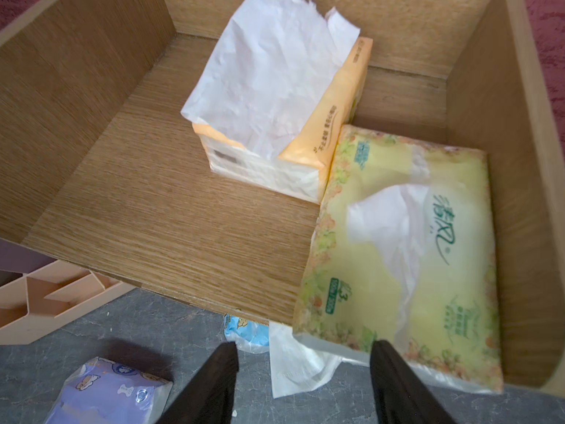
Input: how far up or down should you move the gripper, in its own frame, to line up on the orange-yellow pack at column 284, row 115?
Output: Up by 7.1 cm
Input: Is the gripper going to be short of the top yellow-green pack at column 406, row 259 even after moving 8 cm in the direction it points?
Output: No
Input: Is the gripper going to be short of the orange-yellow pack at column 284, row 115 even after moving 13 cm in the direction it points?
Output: No
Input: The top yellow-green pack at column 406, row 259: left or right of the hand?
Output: Right
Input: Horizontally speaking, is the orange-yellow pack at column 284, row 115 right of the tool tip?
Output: No
